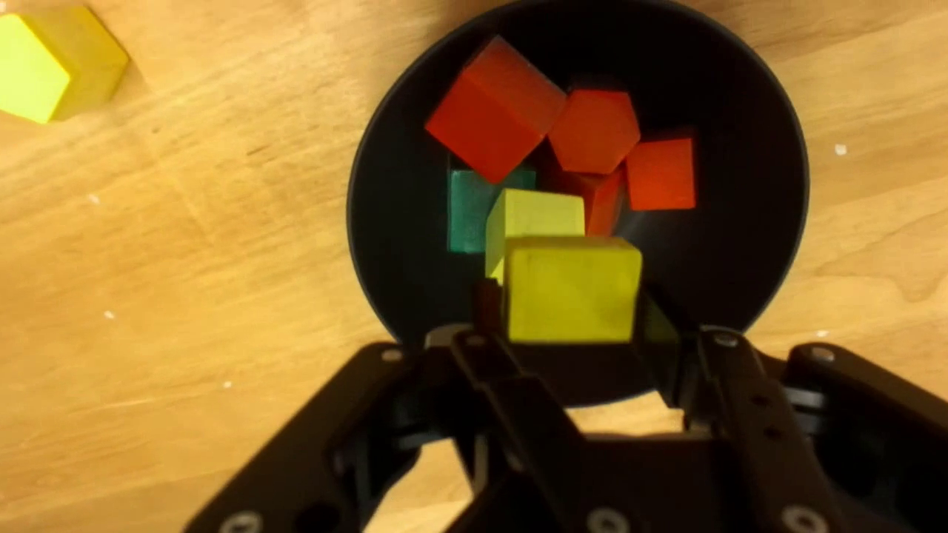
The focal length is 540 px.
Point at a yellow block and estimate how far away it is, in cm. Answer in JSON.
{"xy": [574, 275], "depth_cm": 15.3}
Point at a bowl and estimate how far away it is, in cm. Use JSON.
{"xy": [719, 246], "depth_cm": 24.0}
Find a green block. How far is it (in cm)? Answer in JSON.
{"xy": [472, 193], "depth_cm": 23.3}
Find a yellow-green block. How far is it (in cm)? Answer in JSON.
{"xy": [531, 213], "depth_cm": 20.5}
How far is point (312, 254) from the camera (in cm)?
28.8
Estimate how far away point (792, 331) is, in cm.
30.2
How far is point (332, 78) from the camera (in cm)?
24.3
